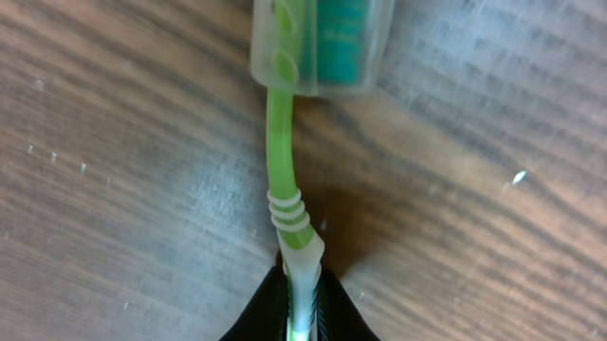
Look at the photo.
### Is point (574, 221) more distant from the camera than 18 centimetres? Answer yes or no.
No

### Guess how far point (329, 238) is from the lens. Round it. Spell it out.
Nine centimetres

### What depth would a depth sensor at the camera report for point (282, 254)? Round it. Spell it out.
Nine centimetres

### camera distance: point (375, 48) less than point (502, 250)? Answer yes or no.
Yes

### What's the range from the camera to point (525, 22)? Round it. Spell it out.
Six centimetres

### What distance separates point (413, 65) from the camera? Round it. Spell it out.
Seven centimetres

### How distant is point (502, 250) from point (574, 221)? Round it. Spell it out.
Two centimetres

